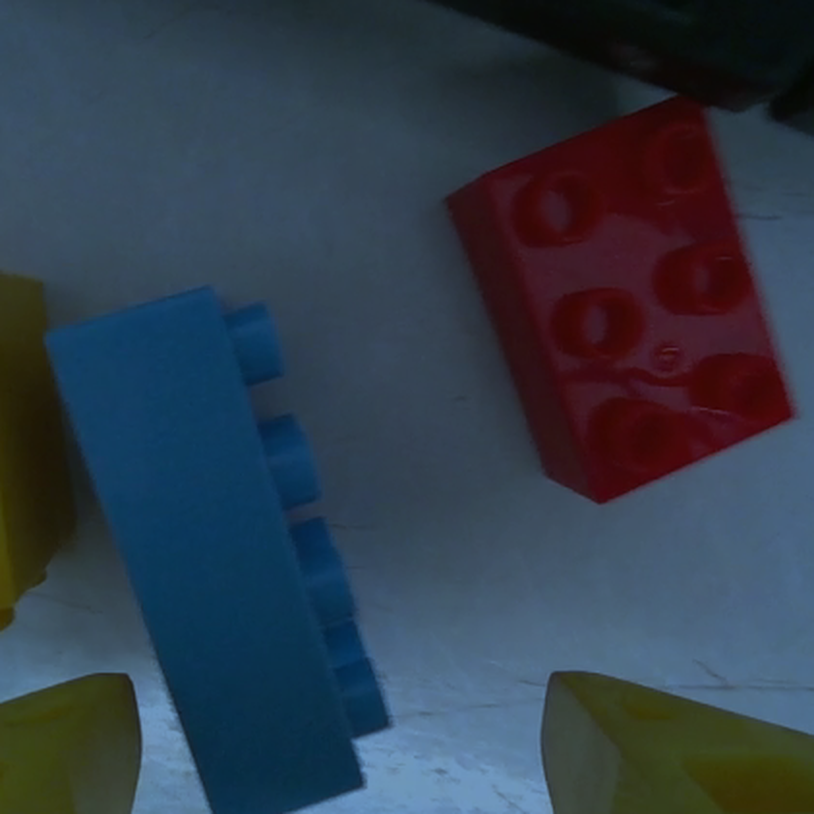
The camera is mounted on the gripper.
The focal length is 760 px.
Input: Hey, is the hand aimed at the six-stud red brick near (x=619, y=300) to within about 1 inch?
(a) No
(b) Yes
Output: (a) No
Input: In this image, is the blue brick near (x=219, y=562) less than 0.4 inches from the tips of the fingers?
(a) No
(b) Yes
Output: (a) No
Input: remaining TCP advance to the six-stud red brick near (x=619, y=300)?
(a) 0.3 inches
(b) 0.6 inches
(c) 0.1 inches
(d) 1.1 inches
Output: (d) 1.1 inches
